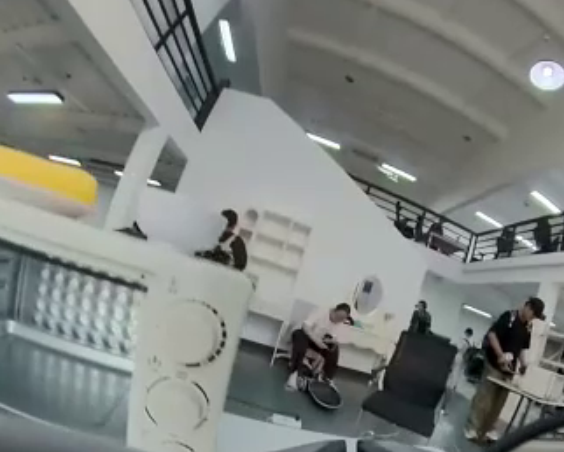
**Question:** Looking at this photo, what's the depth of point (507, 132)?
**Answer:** Close to 508.4 cm.

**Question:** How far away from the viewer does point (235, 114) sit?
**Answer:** Roughly 429.9 cm from the viewpoint.

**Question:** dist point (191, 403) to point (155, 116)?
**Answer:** Estimated: 354.5 cm.

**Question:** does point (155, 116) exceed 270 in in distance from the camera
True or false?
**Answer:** false

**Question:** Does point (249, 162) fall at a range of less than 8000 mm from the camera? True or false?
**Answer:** true

